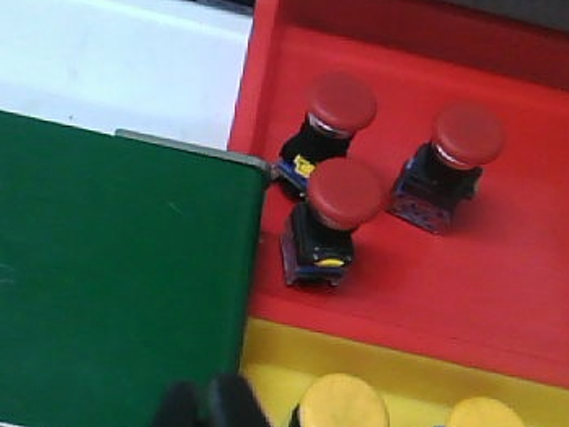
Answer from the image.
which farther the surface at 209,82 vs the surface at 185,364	the surface at 209,82
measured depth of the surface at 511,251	49.2 centimeters
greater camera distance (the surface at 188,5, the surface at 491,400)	the surface at 188,5
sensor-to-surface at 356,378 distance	34.1 centimeters
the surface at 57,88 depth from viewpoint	48.0 centimeters
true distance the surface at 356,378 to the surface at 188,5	30.6 centimeters
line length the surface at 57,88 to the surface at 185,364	22.4 centimeters
